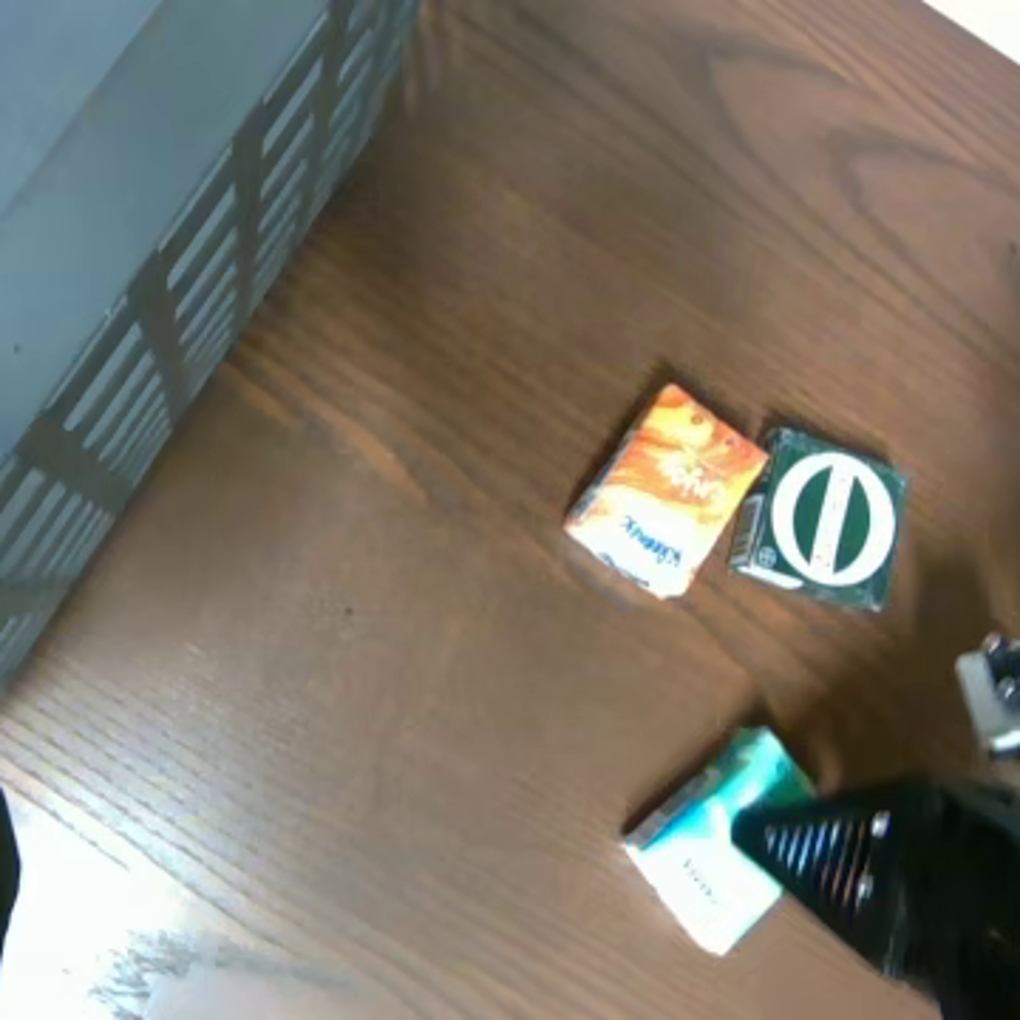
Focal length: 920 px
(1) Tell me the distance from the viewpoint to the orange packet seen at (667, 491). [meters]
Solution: 0.371m
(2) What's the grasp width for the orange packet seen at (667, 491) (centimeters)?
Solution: 5.3cm
